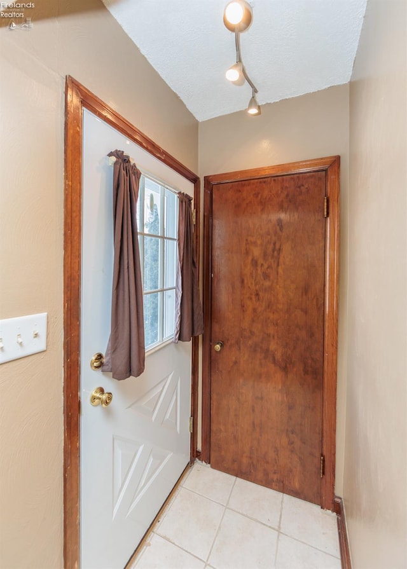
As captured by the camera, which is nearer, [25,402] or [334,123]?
[25,402]

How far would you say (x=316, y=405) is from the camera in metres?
1.51

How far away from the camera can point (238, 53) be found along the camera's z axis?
106cm

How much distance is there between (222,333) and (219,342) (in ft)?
0.22

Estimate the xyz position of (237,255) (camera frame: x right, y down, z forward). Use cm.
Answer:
(23, -20, 167)

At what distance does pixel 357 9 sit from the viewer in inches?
39.8

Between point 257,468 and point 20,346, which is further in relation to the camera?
point 257,468

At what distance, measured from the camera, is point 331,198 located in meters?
1.43

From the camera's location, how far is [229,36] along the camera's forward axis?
113cm

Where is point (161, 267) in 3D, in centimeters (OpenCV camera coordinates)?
(-24, -10, 143)

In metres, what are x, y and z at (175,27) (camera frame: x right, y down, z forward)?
(-0.13, -1.14, 1.09)

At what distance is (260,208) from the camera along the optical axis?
161 centimetres

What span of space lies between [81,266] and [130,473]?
1017 mm

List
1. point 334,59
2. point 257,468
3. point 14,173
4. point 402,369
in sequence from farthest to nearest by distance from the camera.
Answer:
point 257,468 → point 334,59 → point 14,173 → point 402,369

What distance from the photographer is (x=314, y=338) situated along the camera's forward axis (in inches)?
59.2

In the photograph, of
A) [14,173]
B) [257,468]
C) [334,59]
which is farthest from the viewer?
[257,468]

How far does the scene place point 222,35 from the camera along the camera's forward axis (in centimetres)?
113

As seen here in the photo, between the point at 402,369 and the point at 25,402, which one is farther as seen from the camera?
the point at 25,402

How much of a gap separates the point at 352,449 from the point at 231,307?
0.98 m

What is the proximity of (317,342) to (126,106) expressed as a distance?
1609 mm

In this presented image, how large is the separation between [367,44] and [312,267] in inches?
39.2

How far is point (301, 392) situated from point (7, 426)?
4.81 feet

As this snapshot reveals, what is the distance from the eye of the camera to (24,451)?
75 centimetres
